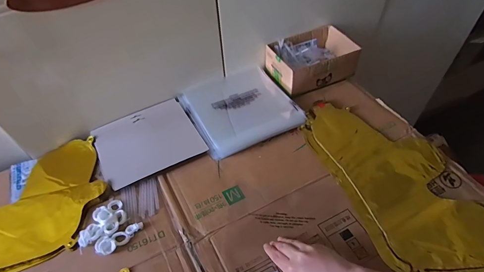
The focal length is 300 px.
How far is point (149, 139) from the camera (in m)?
0.620
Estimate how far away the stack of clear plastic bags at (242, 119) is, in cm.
66.8
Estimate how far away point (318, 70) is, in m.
0.695
